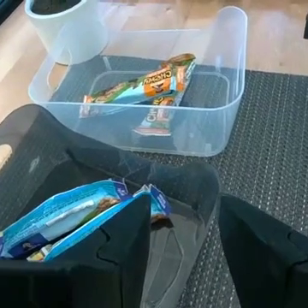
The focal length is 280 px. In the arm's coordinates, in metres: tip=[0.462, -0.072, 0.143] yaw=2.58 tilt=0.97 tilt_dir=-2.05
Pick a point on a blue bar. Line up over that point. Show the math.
Blue bar: at (70, 217)
Where the gripper would land: (182, 280)
Gap right in the image ≈ -0.094 m
Gap up in the image ≈ 0.048 m
Image right, in the arm's axes = (cos(yaw), sin(yaw)) = (cos(2.58), sin(2.58)) = (-0.846, 0.533)
Image up, in the arm's axes = (-sin(yaw), cos(yaw)) = (-0.533, -0.846)
Move = gap right × image right + gap up × image up = -0.094 × (-0.846, 0.533) + 0.048 × (-0.533, -0.846) = (0.054, -0.091) m
New position = tip + move = (0.462, -0.072) + (0.054, -0.091) = (0.516, -0.163) m
Length of the move = √(0.054² + (-0.091)²) = 0.106 m
Already lined up (within 0.02 m)? 0.106 ≥ 0.02, so no
